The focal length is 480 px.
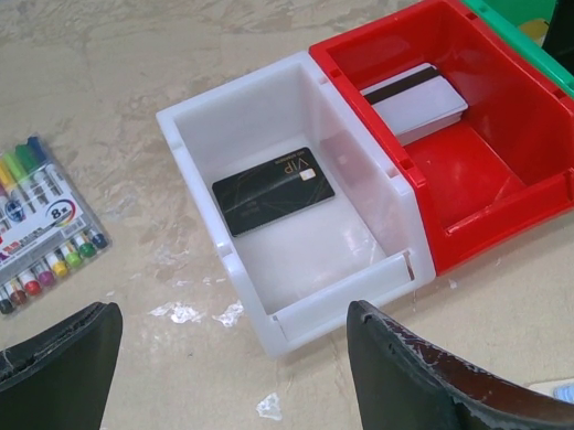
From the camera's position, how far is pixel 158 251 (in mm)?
366

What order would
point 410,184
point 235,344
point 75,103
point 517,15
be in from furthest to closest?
point 75,103 > point 517,15 > point 235,344 > point 410,184

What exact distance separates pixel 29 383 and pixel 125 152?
360 mm

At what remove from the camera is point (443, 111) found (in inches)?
15.21

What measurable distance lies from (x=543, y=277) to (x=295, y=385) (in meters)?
0.186

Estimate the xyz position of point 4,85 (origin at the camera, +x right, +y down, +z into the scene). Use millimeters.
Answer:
(-294, -135, 477)

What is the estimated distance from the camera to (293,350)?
0.320 meters

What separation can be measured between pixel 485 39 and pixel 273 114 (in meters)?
0.158

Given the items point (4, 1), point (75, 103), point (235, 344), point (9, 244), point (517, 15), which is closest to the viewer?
point (235, 344)

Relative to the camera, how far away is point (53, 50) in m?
0.497

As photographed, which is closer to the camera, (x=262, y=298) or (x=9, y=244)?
(x=262, y=298)

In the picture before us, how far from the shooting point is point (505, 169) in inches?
14.76

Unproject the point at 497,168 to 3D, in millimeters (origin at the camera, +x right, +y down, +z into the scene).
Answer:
(161, -36, 376)

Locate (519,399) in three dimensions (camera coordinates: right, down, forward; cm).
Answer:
(3.5, 2.8, 7.4)

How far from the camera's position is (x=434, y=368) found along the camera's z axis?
0.090 meters

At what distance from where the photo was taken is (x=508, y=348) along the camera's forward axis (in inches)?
12.29

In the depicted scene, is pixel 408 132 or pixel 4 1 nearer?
pixel 408 132

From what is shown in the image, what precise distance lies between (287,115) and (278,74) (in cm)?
3.9

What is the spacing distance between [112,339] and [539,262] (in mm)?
306

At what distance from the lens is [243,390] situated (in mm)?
309

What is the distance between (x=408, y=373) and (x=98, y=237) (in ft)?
1.067

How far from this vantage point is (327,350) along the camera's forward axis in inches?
12.56

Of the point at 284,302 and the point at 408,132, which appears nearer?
the point at 284,302
